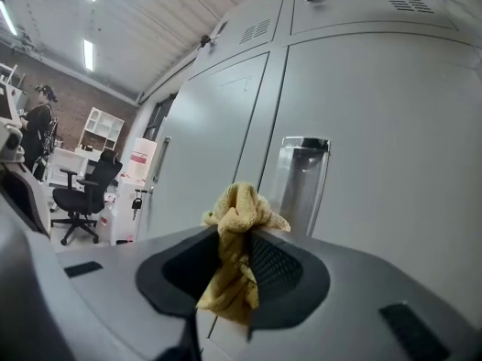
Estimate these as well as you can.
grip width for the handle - 1.6 inches.
